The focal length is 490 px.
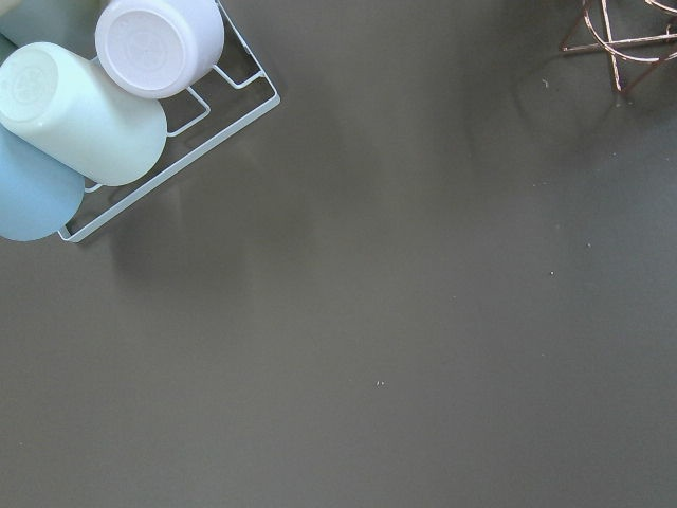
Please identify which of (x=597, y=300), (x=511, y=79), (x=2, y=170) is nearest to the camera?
(x=2, y=170)

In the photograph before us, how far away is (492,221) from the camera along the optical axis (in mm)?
403

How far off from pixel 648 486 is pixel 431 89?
35.6cm

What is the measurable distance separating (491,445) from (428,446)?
48mm

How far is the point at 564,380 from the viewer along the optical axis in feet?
1.259

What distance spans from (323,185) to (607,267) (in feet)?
0.782

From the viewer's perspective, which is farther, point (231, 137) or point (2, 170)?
point (231, 137)

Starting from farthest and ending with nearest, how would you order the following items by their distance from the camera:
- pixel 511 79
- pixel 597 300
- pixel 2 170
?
pixel 511 79, pixel 597 300, pixel 2 170

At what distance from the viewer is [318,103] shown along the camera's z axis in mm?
428

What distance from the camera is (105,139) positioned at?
314mm

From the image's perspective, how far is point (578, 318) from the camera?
1.268 ft

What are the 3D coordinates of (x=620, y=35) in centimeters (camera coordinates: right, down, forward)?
(23.3, -18.4, 40.6)

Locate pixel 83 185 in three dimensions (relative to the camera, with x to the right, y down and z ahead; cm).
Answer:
(-18.6, -5.2, 35.7)

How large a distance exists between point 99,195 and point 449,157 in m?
0.307

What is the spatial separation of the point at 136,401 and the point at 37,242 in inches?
6.72

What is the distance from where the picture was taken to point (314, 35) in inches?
17.09

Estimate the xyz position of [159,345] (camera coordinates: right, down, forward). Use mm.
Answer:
(-155, 76, 424)

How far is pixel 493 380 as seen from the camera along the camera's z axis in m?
0.390

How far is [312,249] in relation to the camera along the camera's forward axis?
0.417 m

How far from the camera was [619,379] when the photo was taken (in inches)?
14.92

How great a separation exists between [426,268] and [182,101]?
10.20 inches

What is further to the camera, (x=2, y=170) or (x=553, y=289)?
(x=553, y=289)

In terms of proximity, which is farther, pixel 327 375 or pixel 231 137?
pixel 231 137
